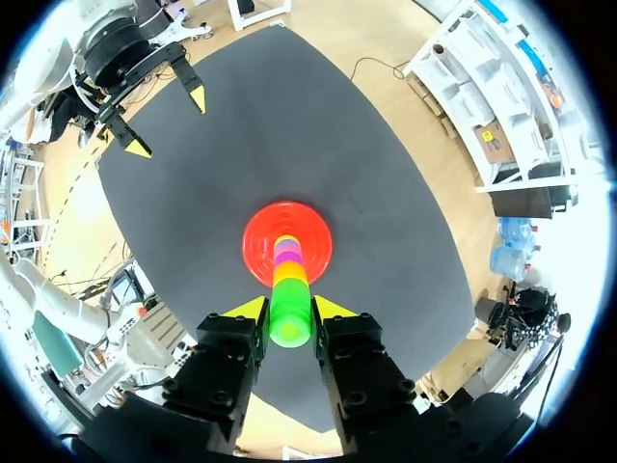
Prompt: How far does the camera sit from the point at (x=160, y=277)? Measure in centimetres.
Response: Around 39.1 centimeters.

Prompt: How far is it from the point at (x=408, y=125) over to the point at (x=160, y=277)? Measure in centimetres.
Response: Around 145.3 centimeters.

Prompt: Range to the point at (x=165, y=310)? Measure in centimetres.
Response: Around 57.3 centimeters.

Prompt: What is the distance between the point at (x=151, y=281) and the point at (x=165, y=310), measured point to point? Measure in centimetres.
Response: Around 27.5 centimeters.

